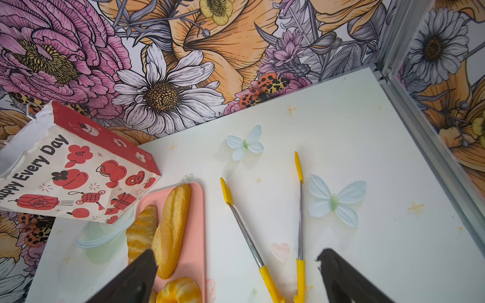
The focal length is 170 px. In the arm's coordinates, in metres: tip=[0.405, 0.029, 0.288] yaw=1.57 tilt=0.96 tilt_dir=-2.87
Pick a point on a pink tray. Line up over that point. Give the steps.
Pink tray: at (191, 265)
Going straight down, the gripper lands at: (290, 248)
Offset right in the image ≈ -0.220 m
Offset up in the image ≈ -0.036 m
Image right, in the arm's axes = (cos(yaw), sin(yaw)) = (cos(1.57), sin(1.57)) = (0.001, 1.000)
Image up, in the arm's axes = (-sin(yaw), cos(yaw)) = (-1.000, 0.001)
Move = offset right × image right + offset up × image up = -0.220 × (0.001, 1.000) + (-0.036) × (-1.000, 0.001) = (0.036, -0.220) m
Target = tip + move = (0.405, 0.029) + (0.036, -0.220) = (0.441, -0.191) m
Length of the move = √(0.036² + (-0.220)²) = 0.223 m
Lined up before moving (within 0.02 m)? 0.223 ≥ 0.02, so no
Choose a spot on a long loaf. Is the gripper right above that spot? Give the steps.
Long loaf: at (169, 232)
Going straight down, the gripper lands at: (290, 248)
Offset right in the image ≈ -0.259 m
Offset up in the image ≈ 0.027 m
Image right, in the arm's axes = (cos(yaw), sin(yaw)) = (cos(1.57), sin(1.57)) = (0.001, 1.000)
Image up, in the arm's axes = (-sin(yaw), cos(yaw)) = (-1.000, 0.001)
Move = offset right × image right + offset up × image up = -0.259 × (0.001, 1.000) + 0.027 × (-1.000, 0.001) = (-0.027, -0.259) m
Target = tip + move = (0.405, 0.029) + (-0.027, -0.259) = (0.378, -0.230) m
Length of the move = √((-0.027)² + (-0.259)²) = 0.260 m
Lined up (within 0.02 m)? 0.260 ≥ 0.02, so no
